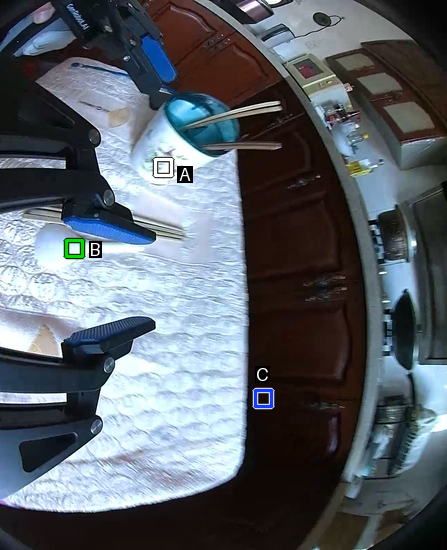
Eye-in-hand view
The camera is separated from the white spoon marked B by 21.6 cm.
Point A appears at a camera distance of 27.3 cm.
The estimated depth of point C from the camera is 72.7 cm.
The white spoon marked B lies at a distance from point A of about 16.5 cm.
